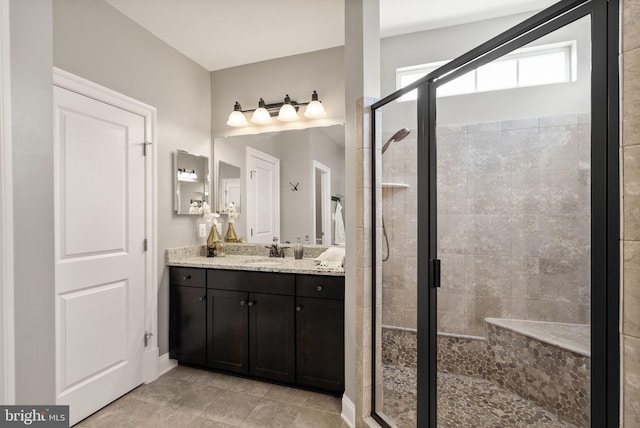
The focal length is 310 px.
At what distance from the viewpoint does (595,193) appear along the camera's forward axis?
863mm

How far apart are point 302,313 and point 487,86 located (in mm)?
2138

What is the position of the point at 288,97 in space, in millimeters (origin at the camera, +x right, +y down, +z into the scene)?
(-281, -1040, 2779)

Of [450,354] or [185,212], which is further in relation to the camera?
[185,212]

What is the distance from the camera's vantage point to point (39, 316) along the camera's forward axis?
3.74ft

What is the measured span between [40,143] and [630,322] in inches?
75.3

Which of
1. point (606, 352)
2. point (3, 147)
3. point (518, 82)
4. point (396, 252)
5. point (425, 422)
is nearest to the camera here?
point (606, 352)

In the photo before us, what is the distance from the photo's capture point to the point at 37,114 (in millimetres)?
1143

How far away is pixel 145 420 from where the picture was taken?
1.92 meters

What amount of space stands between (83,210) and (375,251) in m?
1.85

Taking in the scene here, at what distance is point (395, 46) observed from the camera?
2689 mm

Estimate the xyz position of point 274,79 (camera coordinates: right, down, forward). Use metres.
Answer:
(-0.42, -1.25, 2.89)

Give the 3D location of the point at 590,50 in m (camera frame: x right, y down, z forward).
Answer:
(0.76, -0.46, 0.88)

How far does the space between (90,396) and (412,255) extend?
2190 mm

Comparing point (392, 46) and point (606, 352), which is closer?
point (606, 352)

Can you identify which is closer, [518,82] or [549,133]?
[549,133]

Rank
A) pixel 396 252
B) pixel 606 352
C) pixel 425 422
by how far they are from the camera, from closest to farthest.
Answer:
1. pixel 606 352
2. pixel 425 422
3. pixel 396 252

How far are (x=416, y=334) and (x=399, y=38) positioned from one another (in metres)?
2.40

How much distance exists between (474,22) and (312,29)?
4.23 feet

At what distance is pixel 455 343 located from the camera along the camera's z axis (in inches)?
70.5

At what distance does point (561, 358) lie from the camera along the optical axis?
131cm

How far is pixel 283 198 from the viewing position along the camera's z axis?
2.85 m

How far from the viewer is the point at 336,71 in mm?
2684
